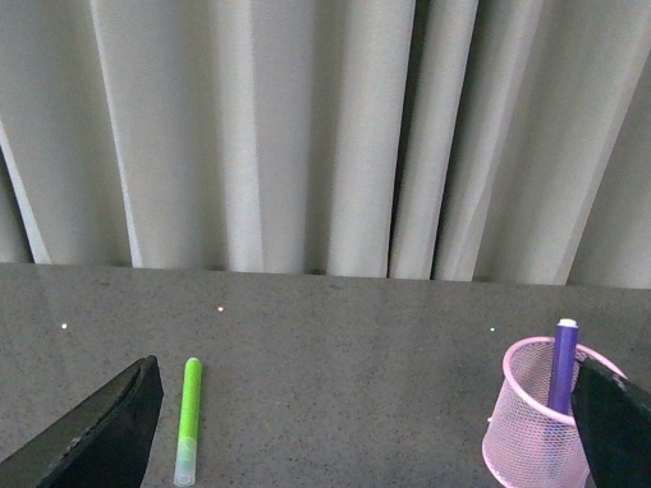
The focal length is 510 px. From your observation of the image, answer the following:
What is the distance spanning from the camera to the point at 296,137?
0.585 metres

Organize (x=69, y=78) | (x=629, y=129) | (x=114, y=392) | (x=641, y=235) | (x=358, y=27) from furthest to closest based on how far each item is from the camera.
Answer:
(x=641, y=235) → (x=629, y=129) → (x=69, y=78) → (x=358, y=27) → (x=114, y=392)

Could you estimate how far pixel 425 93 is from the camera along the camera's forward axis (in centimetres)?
54.7

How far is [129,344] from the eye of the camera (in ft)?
1.706

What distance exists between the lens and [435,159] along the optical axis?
0.580 metres

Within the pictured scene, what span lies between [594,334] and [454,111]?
0.301 meters

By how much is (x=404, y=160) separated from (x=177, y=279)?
1.031 feet

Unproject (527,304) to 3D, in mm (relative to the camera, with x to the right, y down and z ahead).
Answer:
(250, 76, 632)

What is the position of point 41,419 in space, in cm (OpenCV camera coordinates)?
(-24.4, 15.1, 42.4)

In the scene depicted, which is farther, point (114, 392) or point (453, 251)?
point (453, 251)

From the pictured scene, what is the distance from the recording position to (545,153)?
61.3 cm

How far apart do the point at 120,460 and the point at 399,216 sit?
571 mm

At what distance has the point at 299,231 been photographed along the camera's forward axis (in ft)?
2.148

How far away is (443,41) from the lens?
0.514m

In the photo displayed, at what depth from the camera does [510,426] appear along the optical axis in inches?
14.80

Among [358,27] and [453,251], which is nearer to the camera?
[358,27]

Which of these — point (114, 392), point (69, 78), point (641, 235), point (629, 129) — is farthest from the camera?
point (641, 235)

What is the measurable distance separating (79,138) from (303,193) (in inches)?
10.70

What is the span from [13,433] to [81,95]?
1.210ft

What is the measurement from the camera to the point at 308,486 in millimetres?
383

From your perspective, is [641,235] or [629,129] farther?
[641,235]

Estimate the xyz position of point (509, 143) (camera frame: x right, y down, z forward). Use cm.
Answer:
(21.0, -11.4, 59.2)

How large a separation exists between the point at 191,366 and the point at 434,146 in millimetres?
347
